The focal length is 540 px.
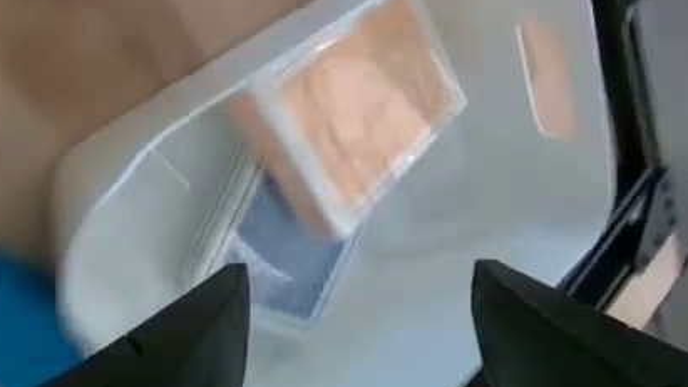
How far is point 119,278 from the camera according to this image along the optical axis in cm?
20.1

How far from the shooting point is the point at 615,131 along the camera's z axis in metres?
0.395

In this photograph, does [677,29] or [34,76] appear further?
[677,29]

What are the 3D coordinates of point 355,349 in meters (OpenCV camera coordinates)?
(0.005, 0.065, 0.227)

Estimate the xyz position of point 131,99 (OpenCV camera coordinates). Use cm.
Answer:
(-7.6, -3.4, 19.2)

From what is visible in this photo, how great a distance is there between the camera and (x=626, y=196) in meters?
0.392

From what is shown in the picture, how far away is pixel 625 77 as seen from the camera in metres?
0.358

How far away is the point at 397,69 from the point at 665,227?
1.082 ft

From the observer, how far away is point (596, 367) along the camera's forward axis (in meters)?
0.067

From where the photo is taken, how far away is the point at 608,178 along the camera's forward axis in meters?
0.241

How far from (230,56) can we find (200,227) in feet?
0.219

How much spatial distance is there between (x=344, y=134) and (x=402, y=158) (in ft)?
0.097

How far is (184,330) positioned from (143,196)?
13.7cm

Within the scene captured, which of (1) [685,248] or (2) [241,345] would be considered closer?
(2) [241,345]

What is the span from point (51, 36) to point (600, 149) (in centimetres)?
21.7

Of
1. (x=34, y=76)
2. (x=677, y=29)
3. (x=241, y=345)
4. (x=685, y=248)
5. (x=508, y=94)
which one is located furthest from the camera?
(x=685, y=248)

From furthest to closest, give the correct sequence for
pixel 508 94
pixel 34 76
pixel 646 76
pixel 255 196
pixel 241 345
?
pixel 646 76 → pixel 508 94 → pixel 255 196 → pixel 34 76 → pixel 241 345

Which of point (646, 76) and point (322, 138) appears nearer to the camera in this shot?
point (322, 138)

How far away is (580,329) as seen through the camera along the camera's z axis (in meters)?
0.076

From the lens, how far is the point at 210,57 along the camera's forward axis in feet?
0.675

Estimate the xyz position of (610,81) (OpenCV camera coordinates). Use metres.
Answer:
(0.176, -0.074, 0.367)

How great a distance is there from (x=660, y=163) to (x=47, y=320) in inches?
16.02

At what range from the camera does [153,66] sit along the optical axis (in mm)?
194
